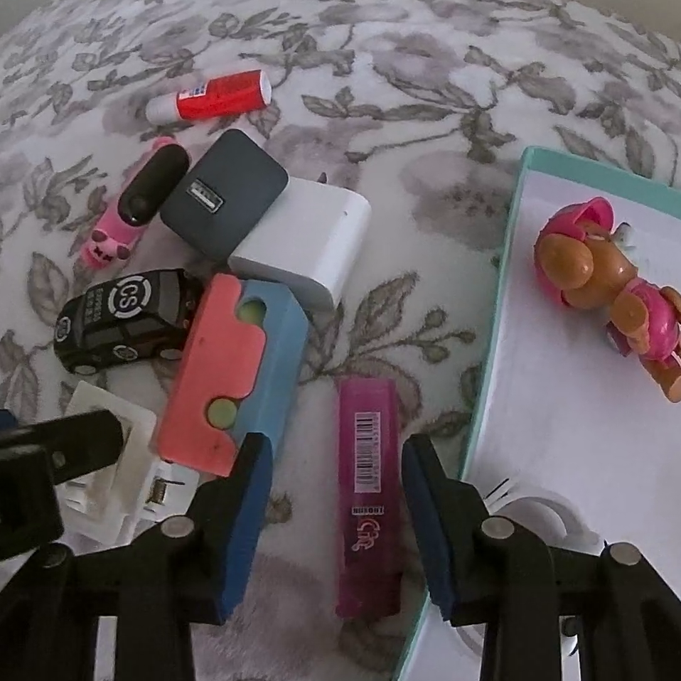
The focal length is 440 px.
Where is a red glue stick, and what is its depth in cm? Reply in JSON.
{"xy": [220, 97], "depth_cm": 20.9}
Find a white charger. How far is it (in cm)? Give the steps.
Position in the image: (305, 249)
Opposite edges: (264, 216), (354, 262)
Apparent span = √((354 - 264)² + (262 - 216)²) = 101 px
Physical span ≈ 3.7 cm
Depth = focal length × physical span / apparent span = 440 × 3.7 / 101 = 16.1 cm
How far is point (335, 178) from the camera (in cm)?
19.2
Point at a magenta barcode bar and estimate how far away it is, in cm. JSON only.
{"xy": [369, 484], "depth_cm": 13.1}
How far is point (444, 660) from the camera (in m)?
0.110
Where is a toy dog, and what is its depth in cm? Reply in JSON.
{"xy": [625, 299], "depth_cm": 10.6}
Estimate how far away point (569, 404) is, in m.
0.138
